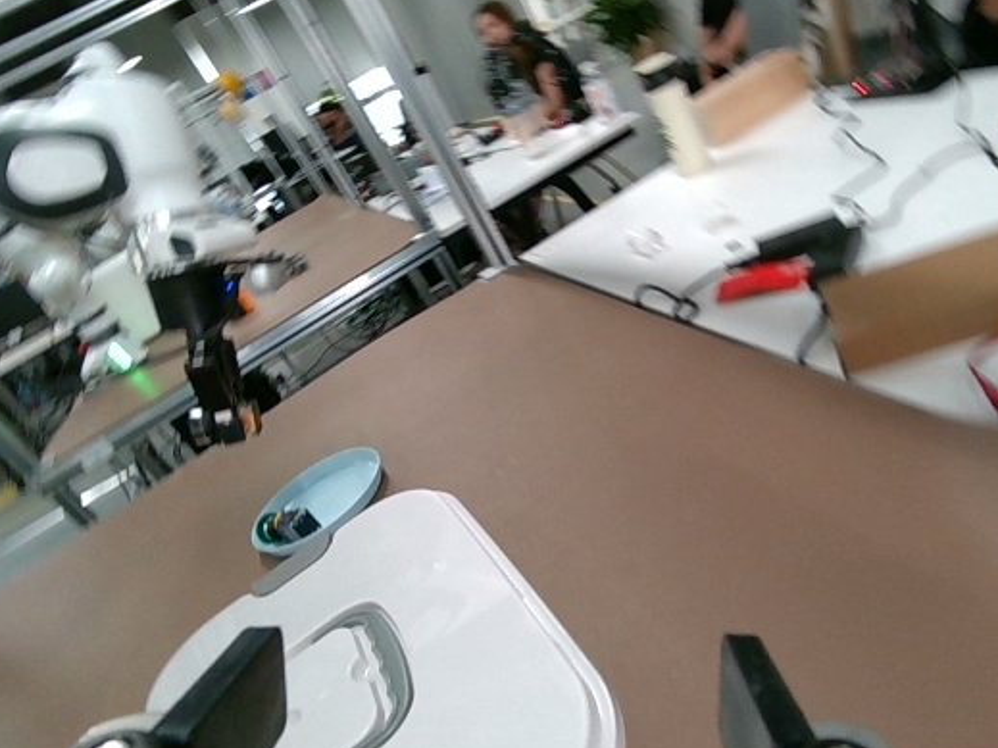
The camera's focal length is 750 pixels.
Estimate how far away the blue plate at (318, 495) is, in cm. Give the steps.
True span: about 19.0 cm
Edges: (258, 552), (378, 453)
Span in the image = sqrt((378 - 258)^2 + (552 - 453)^2) = 156 px
Distance = focal length * true span / span in the image = 750 * 19.0 / 156 = 91.3 cm
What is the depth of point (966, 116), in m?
1.129
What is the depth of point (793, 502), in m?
0.601
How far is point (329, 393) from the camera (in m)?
1.361
